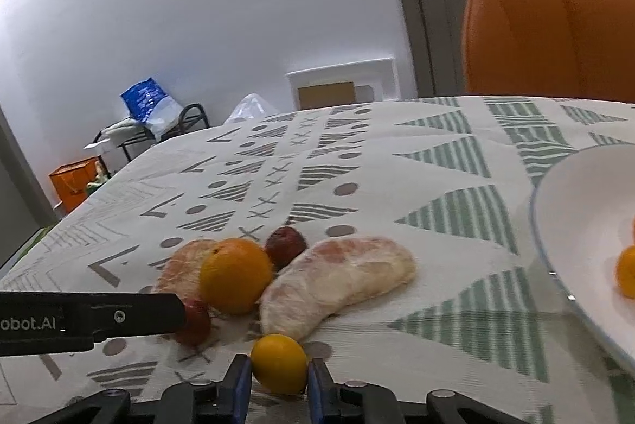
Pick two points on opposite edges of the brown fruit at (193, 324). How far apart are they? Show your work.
Physical size: about 2.5 cm
Endpoints: (189, 345), (200, 300)
Size in the image = sqrt((200 - 189)^2 + (345 - 300)^2) = 46 px
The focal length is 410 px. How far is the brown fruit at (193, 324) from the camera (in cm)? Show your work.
Depth = focal length * physical size / size in the image = 410 * 2.5 / 46 = 22.3 cm
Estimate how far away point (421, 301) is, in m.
0.192
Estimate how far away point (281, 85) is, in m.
1.647
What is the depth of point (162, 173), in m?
0.440
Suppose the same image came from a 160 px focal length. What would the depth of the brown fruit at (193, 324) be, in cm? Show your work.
Depth = focal length * physical size / size in the image = 160 * 2.5 / 46 = 8.7 cm
